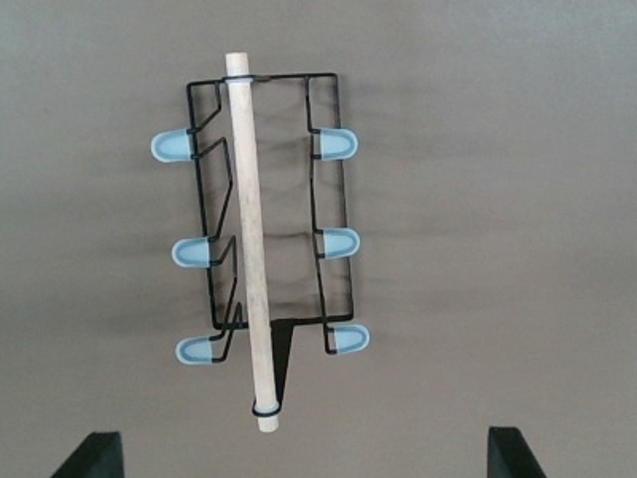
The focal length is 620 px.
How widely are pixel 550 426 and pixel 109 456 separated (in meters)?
0.567

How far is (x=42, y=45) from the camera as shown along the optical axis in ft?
1.748

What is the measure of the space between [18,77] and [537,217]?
0.481 meters

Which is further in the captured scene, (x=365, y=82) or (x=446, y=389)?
(x=446, y=389)

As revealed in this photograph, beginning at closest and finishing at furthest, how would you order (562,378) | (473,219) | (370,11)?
(370,11) < (473,219) < (562,378)

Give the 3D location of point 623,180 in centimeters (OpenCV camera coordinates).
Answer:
(28.3, -5.4, 55.7)

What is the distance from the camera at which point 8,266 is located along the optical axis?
58.3cm

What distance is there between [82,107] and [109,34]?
68 millimetres

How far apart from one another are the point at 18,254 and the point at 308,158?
0.282 m

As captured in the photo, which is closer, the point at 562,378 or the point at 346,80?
the point at 346,80

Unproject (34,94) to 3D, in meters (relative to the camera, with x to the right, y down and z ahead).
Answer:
(-0.248, -0.127, 0.543)

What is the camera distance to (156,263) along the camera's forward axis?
1.908ft

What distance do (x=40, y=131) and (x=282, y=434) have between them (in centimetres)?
36.5

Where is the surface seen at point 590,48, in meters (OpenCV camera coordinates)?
(0.241, -0.169, 0.527)

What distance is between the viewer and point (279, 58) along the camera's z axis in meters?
0.533

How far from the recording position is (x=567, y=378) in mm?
607

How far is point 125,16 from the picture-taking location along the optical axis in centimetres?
52.6

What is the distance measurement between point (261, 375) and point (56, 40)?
341mm

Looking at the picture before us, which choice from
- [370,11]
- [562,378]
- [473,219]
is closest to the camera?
[370,11]

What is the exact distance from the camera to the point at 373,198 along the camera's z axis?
0.564m

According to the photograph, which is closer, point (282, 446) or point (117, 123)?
point (117, 123)

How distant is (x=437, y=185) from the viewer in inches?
22.06

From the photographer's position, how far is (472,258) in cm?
57.7
